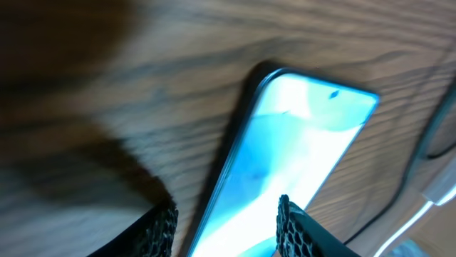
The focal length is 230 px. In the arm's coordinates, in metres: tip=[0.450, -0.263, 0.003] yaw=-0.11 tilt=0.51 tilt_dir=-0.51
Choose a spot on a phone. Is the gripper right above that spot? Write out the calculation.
Phone: at (303, 113)
Where the gripper would land: (220, 200)
Gap right in the image ~ 0.035 m
Gap up in the image ~ 0.035 m
Image right, in the arm's axes = (cos(yaw), sin(yaw)) = (cos(-0.11), sin(-0.11)) = (0.994, -0.110)
Image up, in the arm's axes = (-sin(yaw), cos(yaw)) = (0.110, 0.994)
Move = gap right * image right + gap up * image up = 0.035 * (0.994, -0.110) + 0.035 * (0.110, 0.994) = (0.039, 0.031) m
Target = tip + move = (0.450, -0.263) + (0.039, 0.031) = (0.489, -0.232) m
Length of the move = sqrt(0.039**2 + 0.031**2) = 0.050 m
Lined up (within 0.02 m)? 0.050 >= 0.02, so no
